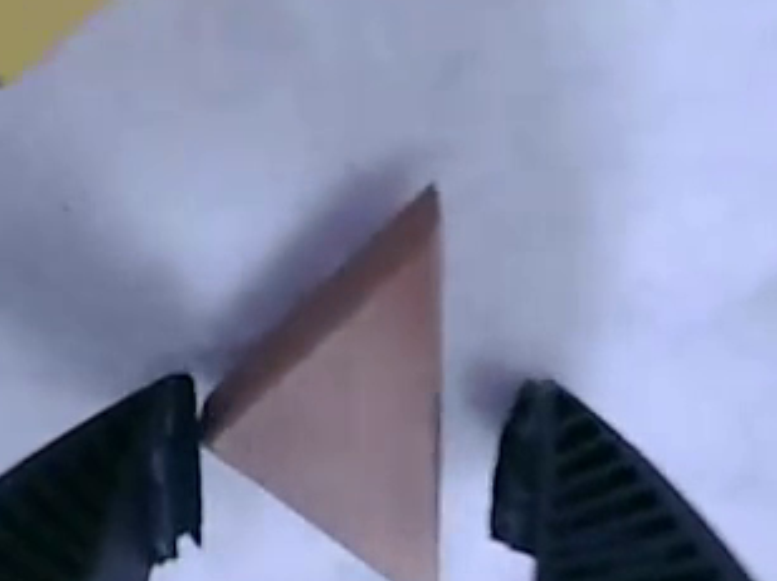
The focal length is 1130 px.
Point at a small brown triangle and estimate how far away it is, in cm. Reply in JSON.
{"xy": [328, 416], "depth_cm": 11.0}
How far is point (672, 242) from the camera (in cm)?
11.1
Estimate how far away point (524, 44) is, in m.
0.10
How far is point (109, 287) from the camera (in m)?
0.12
